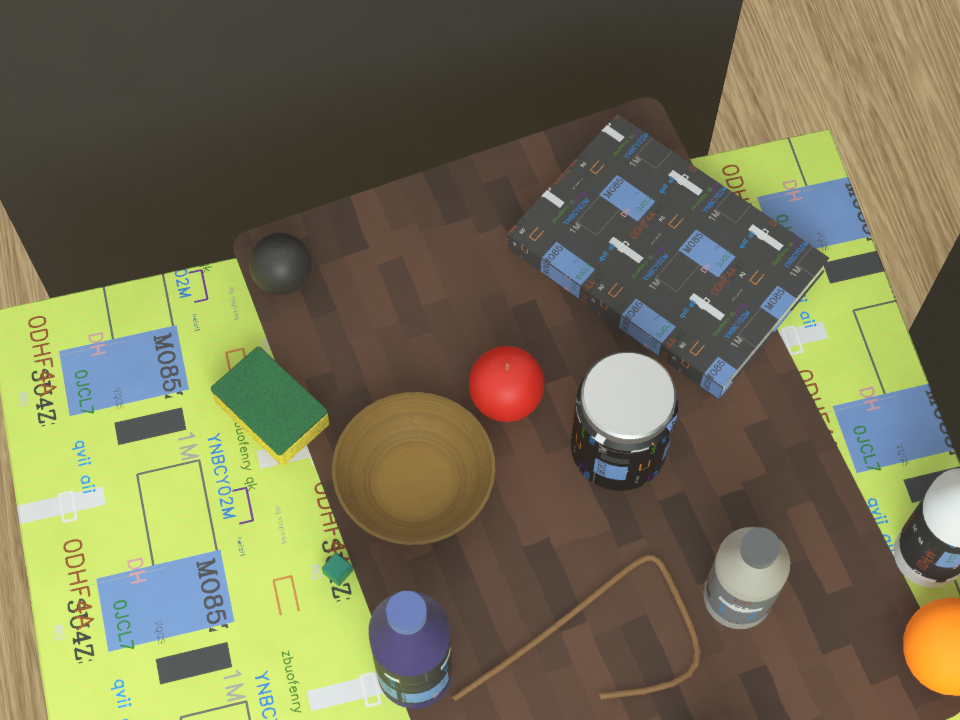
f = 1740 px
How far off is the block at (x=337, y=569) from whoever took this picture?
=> 1.47 meters.
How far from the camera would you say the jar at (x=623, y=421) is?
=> 1.42 meters.
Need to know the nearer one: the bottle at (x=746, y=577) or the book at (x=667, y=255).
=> The bottle.
